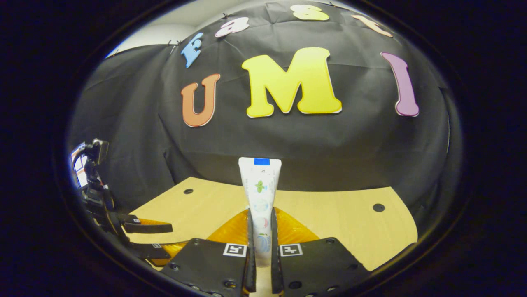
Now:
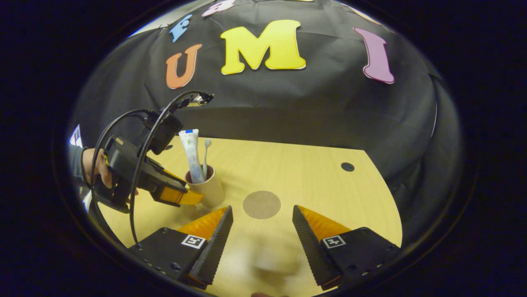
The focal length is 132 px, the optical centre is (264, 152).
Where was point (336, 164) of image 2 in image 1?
[368, 207]
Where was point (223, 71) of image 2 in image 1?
[249, 114]
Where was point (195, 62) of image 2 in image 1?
[214, 97]
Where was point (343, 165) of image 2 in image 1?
[375, 206]
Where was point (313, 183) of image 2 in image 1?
[350, 232]
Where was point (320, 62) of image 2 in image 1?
[355, 103]
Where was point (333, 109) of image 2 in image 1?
[367, 154]
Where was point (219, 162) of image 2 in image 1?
hidden
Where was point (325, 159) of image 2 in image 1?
[357, 204]
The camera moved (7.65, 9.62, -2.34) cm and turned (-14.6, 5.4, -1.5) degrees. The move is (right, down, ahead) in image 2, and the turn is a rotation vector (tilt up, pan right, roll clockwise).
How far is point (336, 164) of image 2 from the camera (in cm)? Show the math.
In image 1: (368, 207)
Lens distortion: too large to triangulate
Depth ≈ 42.7 cm
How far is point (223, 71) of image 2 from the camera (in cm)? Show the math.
In image 1: (249, 114)
Lens distortion: too large to triangulate
Depth ≈ 42.8 cm
